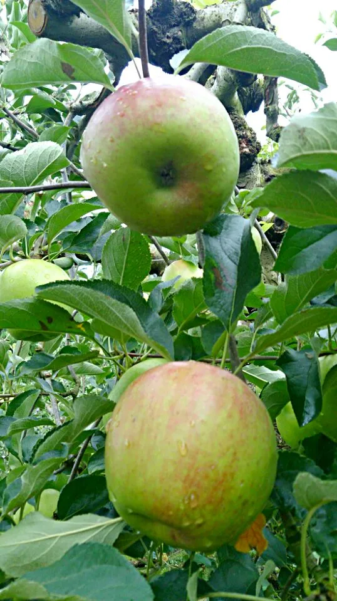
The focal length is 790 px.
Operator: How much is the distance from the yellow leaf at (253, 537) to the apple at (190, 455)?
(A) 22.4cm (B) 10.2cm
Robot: (B) 10.2cm
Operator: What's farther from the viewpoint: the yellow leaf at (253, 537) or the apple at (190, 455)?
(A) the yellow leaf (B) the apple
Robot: (A) the yellow leaf
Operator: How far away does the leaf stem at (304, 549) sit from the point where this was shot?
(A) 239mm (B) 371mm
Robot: (B) 371mm
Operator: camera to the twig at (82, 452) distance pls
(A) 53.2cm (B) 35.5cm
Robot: (A) 53.2cm
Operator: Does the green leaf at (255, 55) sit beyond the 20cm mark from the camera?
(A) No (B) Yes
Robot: (B) Yes
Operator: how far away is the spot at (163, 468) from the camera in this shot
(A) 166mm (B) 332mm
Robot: (B) 332mm
